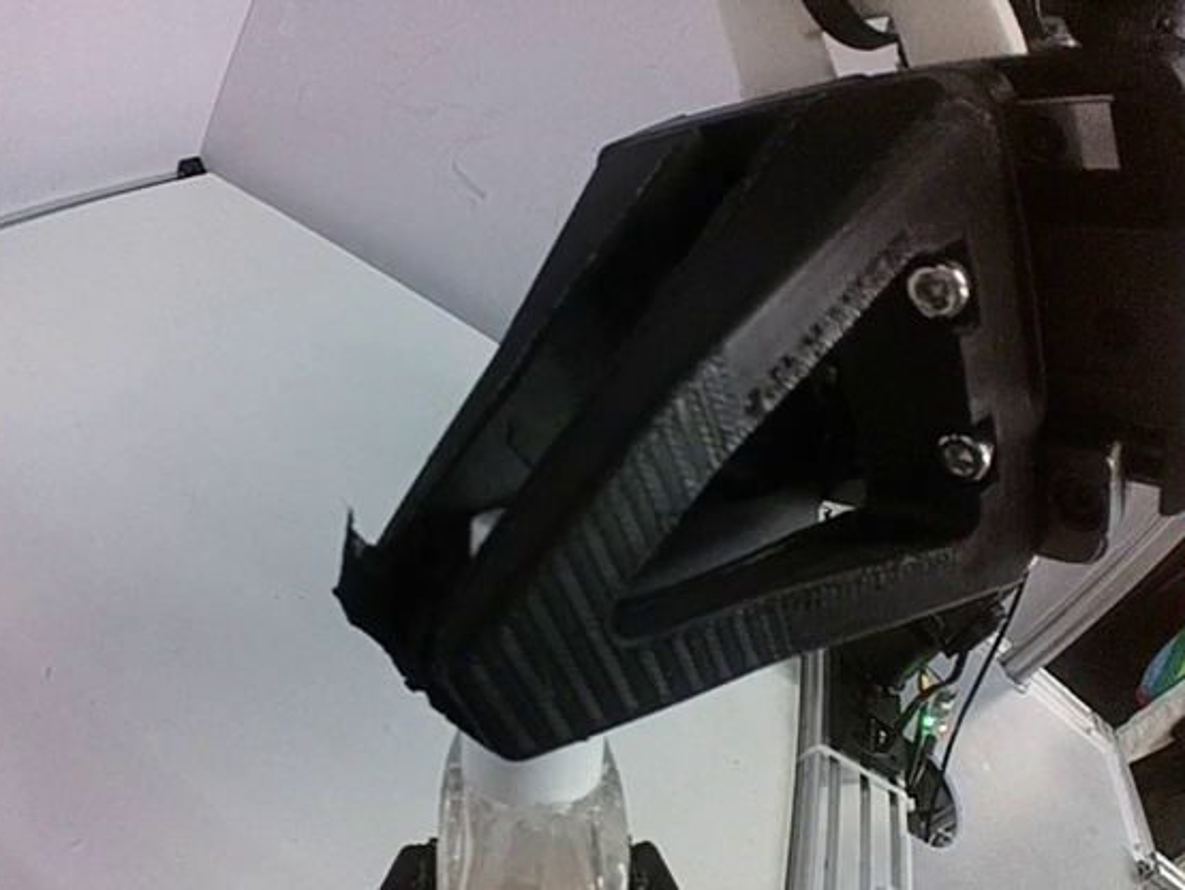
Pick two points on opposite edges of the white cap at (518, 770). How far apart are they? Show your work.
Real size ~ 1.6 cm
Endpoints: (463, 770), (602, 770)
Size in the image = 602 - 463 = 139 px
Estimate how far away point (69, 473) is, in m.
0.334
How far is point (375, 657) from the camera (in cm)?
35.3
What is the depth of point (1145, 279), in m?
0.060
